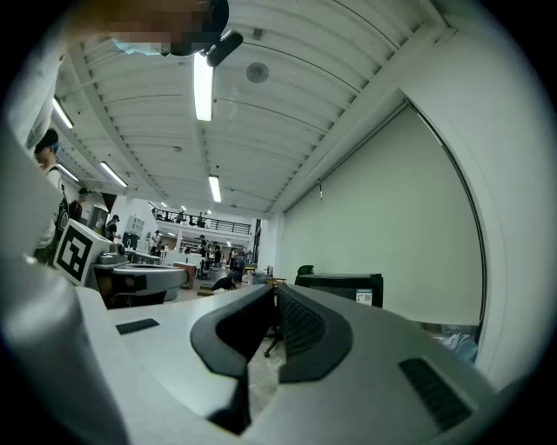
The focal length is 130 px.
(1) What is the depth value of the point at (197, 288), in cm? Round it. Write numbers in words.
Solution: Three hundred eight centimetres.
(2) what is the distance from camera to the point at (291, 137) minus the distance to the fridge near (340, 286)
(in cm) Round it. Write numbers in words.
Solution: One hundred thirty centimetres.
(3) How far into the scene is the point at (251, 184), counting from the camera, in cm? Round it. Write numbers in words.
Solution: Three hundred six centimetres.
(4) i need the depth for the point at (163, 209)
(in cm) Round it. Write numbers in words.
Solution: Four hundred fifty-one centimetres.
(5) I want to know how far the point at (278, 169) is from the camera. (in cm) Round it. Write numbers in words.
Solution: Two hundred fifty-seven centimetres.
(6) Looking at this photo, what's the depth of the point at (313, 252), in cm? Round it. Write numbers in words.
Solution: Two hundred fourteen centimetres.
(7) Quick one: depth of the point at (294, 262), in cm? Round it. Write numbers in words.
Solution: Two hundred sixty-seven centimetres.
